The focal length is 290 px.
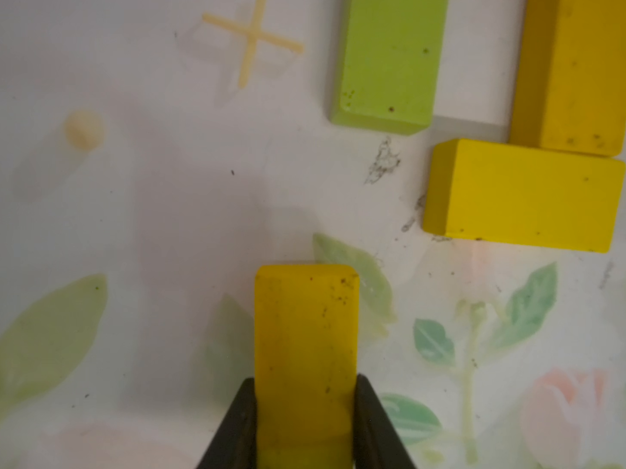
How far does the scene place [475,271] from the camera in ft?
0.371

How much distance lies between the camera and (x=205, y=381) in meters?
0.107

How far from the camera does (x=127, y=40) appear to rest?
0.303ft

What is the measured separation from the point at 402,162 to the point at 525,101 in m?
0.046

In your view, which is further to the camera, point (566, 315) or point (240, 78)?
point (566, 315)

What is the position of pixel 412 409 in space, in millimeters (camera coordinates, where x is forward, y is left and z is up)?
(117, -40, -66)

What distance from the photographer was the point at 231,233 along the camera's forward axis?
0.102 meters

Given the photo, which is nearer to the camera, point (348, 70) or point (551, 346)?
point (348, 70)

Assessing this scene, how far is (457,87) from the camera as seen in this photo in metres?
0.104

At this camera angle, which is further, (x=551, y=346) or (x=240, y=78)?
(x=551, y=346)

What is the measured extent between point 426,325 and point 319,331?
0.052 metres

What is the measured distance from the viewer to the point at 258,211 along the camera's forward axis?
102 mm

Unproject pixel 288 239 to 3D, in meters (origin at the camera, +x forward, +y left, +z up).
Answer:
(0.104, 0.009, -0.002)

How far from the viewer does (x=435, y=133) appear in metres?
0.105

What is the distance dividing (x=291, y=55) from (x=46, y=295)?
11.3 centimetres

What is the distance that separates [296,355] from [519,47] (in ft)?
0.414

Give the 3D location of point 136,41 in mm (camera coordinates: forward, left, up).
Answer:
(93, 57, 59)

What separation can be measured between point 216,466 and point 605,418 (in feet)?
0.529

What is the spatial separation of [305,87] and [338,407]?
9.6 centimetres

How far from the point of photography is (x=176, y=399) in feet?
0.350

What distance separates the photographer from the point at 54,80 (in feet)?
0.299
